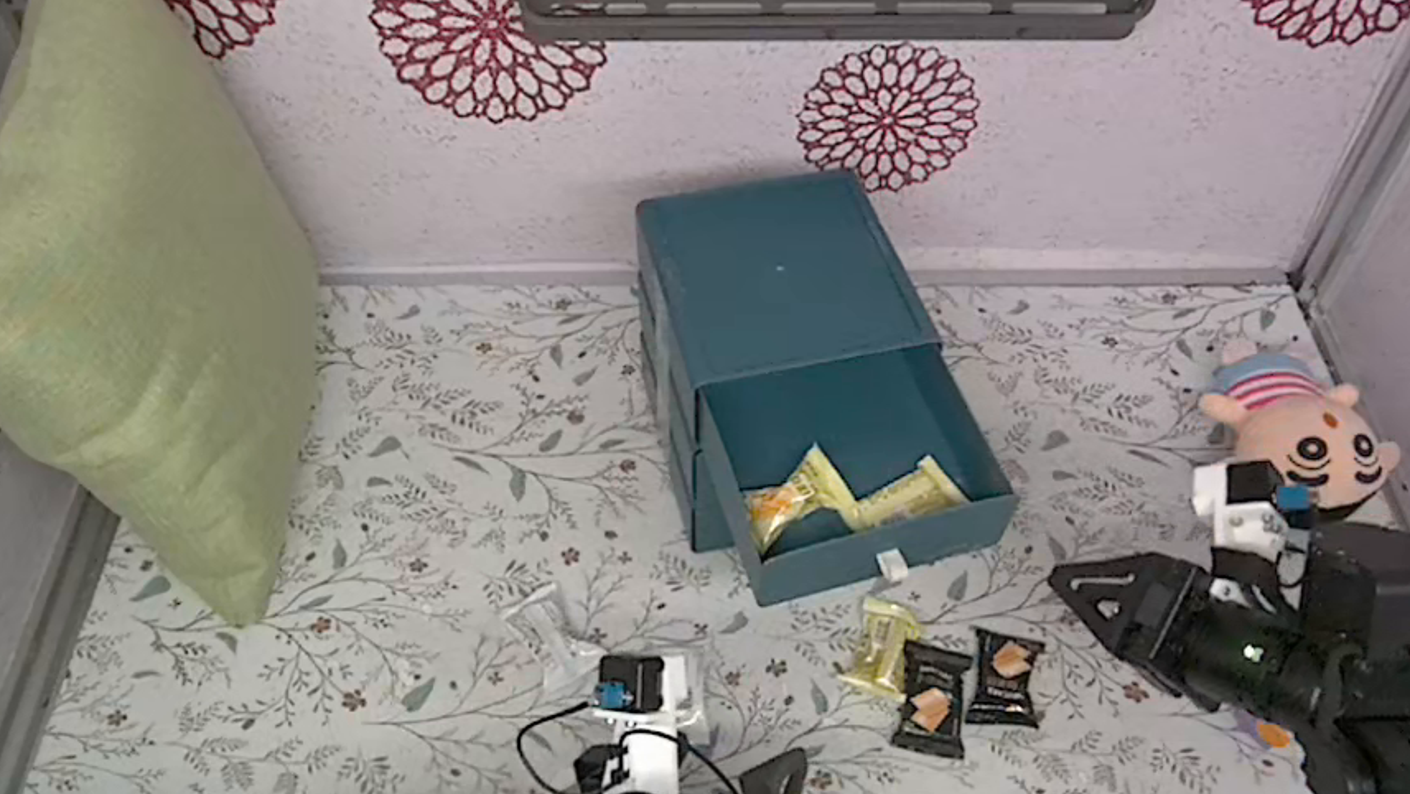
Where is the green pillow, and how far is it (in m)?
(163, 351), 0.865 m
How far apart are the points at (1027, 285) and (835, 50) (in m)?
0.320
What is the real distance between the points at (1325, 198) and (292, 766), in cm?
108.4
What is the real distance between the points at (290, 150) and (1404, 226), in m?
1.054
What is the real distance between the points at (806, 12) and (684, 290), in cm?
24.3
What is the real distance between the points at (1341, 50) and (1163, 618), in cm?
67.8
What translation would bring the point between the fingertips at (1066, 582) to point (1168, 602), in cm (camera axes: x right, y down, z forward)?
2.4, -0.5, -10.6
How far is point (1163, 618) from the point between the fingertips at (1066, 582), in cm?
11.0
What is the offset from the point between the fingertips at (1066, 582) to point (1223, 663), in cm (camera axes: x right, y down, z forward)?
5.2, 2.8, -11.5
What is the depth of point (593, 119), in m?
1.146
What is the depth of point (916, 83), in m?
1.129
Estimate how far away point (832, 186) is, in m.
1.000
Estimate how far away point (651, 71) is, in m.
1.107
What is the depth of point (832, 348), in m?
0.894
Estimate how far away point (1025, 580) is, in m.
1.026
